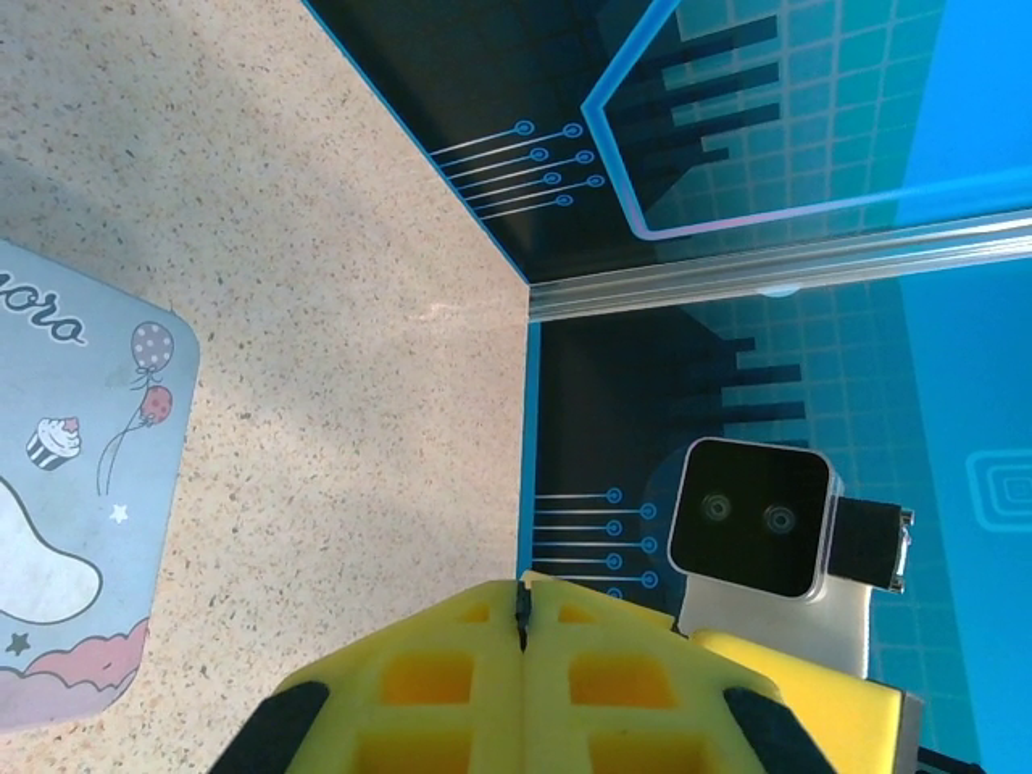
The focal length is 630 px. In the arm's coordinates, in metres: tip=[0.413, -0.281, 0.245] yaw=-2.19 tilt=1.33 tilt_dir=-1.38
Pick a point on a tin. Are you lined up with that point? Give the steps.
Tin: at (65, 532)
Spot straight below the gripper: left of the image
Offset right in the image ≈ 0.033 m
Offset up in the image ≈ 0.017 m
Image right, in the arm's axes = (cos(yaw), sin(yaw)) = (cos(-2.19), sin(-2.19)) = (-0.580, -0.814)
Image up, in the arm's axes = (-sin(yaw), cos(yaw)) = (0.814, -0.580)
Move = offset right × image right + offset up × image up = 0.033 × (-0.580, -0.814) + 0.017 × (0.814, -0.580) = (-0.005, -0.037) m
New position = tip + move = (0.413, -0.281) + (-0.005, -0.037) = (0.408, -0.318) m
Length of the move = √((-0.005)² + (-0.037)²) = 0.037 m
Lined up (within 0.02 m)? 0.037 ≥ 0.02, so no
